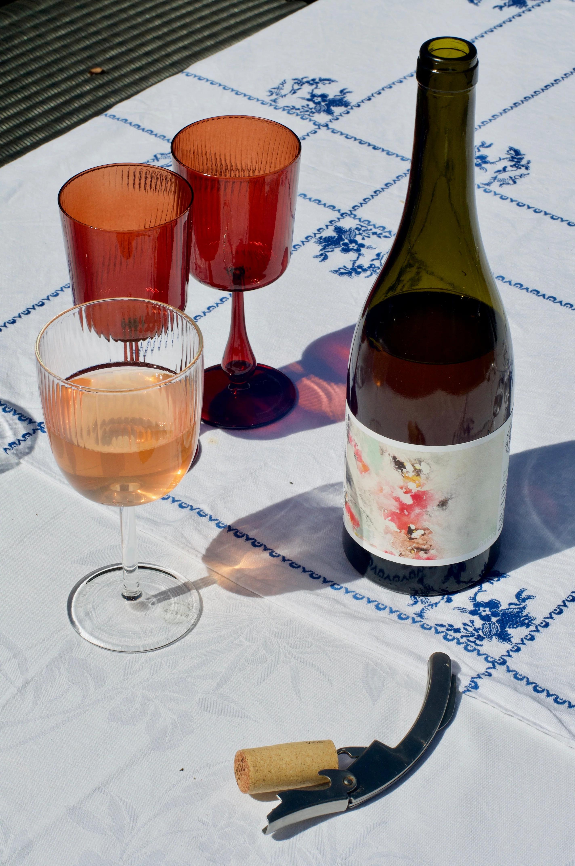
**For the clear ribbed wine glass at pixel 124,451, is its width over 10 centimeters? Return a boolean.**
False

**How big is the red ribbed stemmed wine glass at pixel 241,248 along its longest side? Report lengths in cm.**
Approx. 17.3 centimeters.

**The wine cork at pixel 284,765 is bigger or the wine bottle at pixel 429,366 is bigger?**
The wine bottle.

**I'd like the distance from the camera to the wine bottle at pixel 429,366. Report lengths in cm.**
Approx. 67.5 centimeters.

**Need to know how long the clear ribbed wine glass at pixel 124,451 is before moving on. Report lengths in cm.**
Approx. 16.9 centimeters.

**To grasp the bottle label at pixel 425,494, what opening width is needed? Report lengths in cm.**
Approx. 7.5 centimeters.

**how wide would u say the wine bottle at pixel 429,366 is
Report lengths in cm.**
Approx. 7.8 centimeters.

